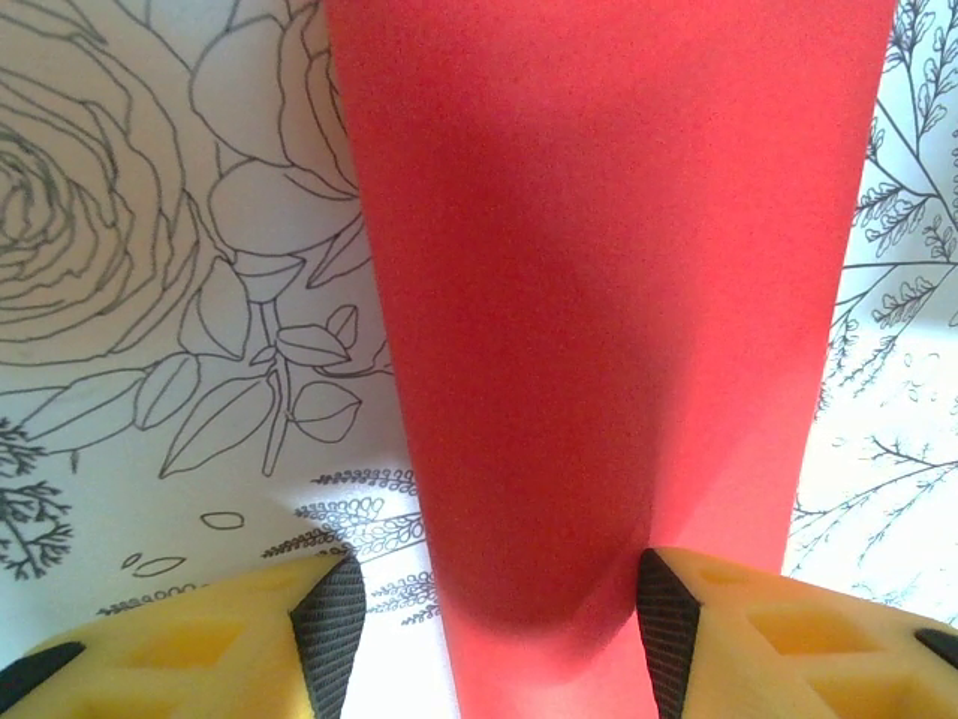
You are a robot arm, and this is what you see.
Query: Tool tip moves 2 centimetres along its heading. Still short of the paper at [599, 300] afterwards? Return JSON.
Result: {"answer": false}
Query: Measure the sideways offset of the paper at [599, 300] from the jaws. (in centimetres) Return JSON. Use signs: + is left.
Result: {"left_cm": -1.4}
